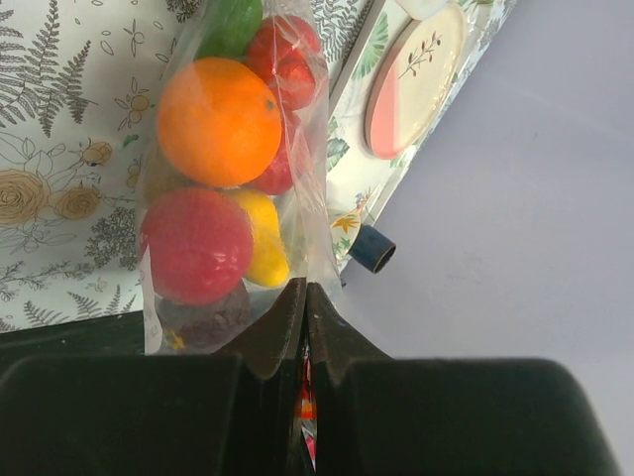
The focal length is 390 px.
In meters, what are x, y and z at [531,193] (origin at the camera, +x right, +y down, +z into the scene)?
(0.404, -0.087, 0.700)

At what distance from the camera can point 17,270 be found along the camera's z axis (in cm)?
26.6

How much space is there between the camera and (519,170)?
70.8cm

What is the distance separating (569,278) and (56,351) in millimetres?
757

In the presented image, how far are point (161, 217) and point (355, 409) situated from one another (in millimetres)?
198

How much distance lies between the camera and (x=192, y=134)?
0.205m

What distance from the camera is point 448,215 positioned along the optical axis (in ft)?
2.502

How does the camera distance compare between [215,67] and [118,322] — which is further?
[118,322]

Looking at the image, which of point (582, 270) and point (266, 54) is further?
point (582, 270)

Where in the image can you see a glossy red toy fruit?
[196,245]

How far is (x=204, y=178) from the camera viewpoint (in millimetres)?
212

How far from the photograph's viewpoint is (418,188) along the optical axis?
2.580ft

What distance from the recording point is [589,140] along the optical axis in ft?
2.171

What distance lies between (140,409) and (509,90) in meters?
0.839

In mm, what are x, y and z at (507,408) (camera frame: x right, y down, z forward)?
(16, 13, 31)

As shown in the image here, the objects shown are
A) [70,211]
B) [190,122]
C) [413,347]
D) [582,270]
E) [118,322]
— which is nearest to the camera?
[190,122]

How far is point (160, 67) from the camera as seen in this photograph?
258 millimetres

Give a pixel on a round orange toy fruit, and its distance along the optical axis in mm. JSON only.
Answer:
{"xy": [220, 121], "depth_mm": 205}
